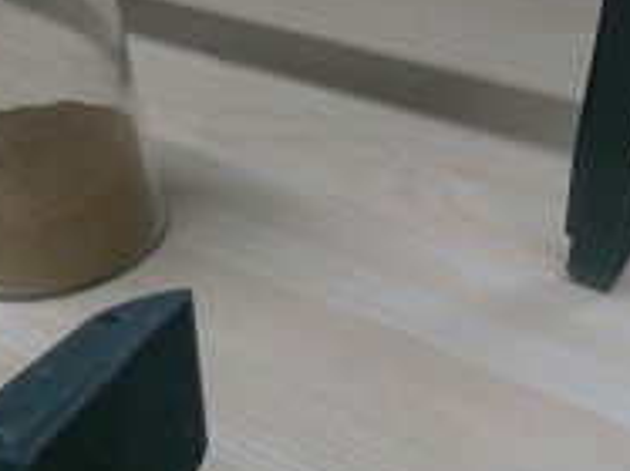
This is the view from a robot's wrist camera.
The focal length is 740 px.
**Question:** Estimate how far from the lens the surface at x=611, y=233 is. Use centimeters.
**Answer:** Approximately 12.8 centimeters.

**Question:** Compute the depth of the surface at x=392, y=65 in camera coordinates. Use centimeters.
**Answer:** It's roughly 24.1 centimeters from the lens.

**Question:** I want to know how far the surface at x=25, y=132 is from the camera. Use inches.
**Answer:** It's about 5.3 inches away.

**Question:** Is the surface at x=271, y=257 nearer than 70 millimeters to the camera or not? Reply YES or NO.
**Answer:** NO

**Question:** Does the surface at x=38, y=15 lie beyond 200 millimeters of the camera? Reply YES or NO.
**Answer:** NO

